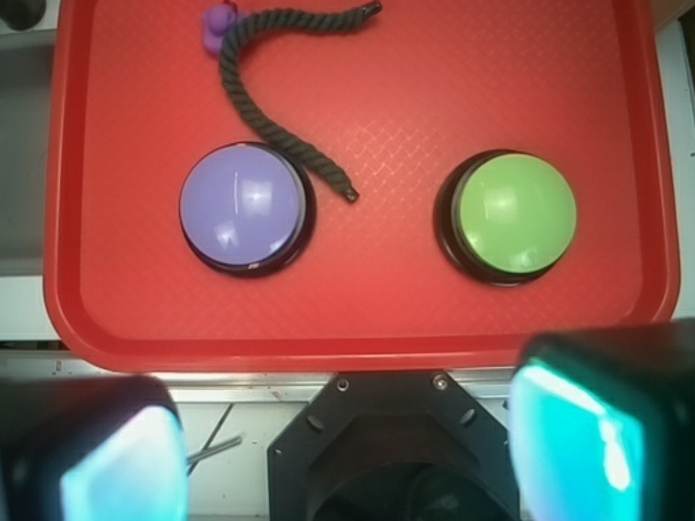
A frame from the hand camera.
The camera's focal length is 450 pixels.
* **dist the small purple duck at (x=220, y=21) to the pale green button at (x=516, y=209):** 221 mm
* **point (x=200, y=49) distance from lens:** 294 mm
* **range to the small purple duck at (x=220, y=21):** 282 mm
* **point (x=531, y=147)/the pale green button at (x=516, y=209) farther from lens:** Point (x=531, y=147)
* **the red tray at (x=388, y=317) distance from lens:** 287 mm
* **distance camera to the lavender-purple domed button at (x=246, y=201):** 262 mm
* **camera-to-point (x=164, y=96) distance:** 293 mm
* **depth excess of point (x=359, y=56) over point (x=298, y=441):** 42 mm
